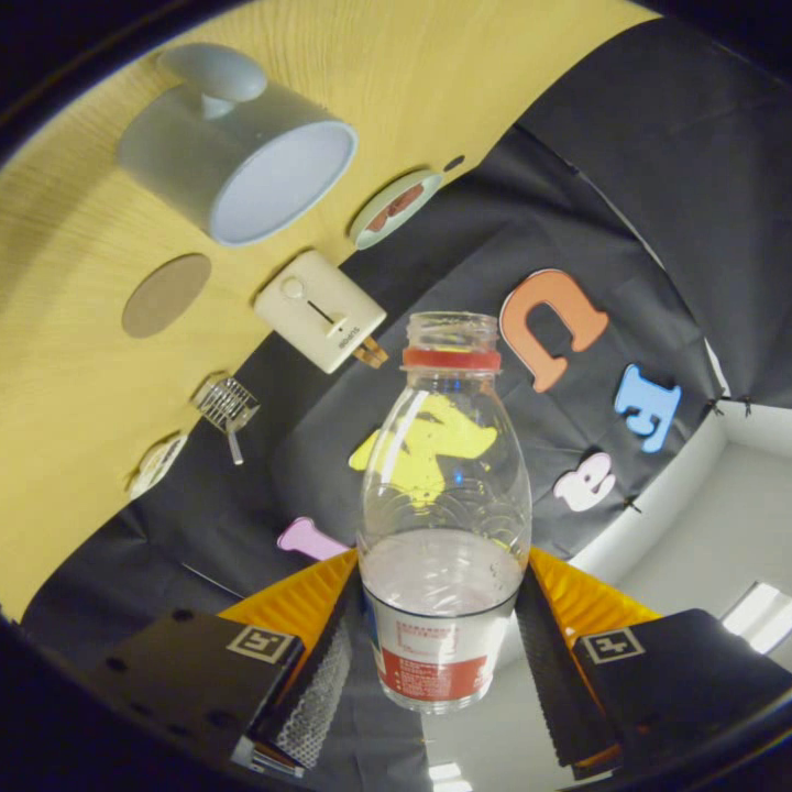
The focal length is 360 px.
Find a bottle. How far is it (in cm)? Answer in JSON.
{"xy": [447, 498], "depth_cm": 10.1}
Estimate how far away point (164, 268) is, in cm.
20.4
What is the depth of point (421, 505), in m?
0.10
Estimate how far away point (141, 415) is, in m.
0.37
